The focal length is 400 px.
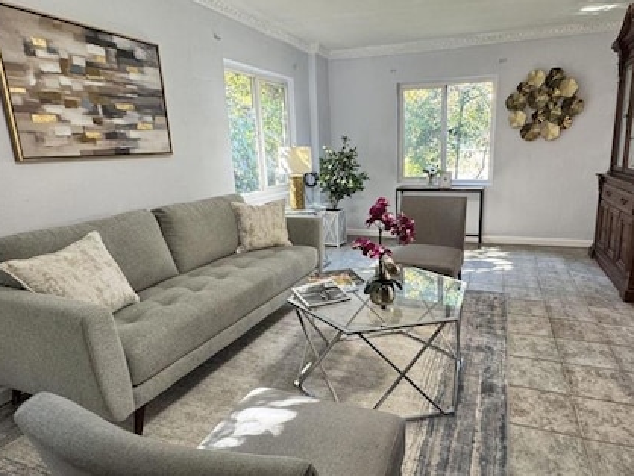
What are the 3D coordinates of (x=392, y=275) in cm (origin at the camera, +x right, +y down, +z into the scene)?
(41, 20, 207)

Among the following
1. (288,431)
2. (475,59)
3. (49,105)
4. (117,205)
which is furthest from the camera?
(475,59)

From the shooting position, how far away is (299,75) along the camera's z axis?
487 cm

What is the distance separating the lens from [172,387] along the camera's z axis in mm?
2269

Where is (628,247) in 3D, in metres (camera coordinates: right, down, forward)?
(2.48, 0.08, 2.89)

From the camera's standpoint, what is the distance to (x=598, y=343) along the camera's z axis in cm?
232

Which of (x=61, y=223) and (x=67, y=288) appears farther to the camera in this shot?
(x=61, y=223)

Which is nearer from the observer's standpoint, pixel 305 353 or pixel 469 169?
pixel 305 353

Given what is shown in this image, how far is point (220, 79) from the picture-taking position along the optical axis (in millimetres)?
3662

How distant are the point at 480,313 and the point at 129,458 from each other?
272cm

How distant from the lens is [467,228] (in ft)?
16.4

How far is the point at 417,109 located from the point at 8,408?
4.74 m

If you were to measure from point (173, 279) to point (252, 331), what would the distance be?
2.05 feet

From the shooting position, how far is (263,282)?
2.60 m

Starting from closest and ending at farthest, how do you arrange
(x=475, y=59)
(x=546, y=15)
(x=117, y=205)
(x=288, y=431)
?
(x=288, y=431) → (x=117, y=205) → (x=546, y=15) → (x=475, y=59)

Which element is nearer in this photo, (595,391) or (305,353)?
(595,391)

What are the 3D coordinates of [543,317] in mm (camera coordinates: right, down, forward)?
(1656, 580, 2721)

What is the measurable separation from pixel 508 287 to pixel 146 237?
285 cm

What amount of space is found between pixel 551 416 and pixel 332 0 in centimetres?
346

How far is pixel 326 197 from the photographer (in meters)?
5.42

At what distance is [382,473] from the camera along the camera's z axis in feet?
3.46

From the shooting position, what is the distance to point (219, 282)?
8.16 ft

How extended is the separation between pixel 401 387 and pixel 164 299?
53.0 inches
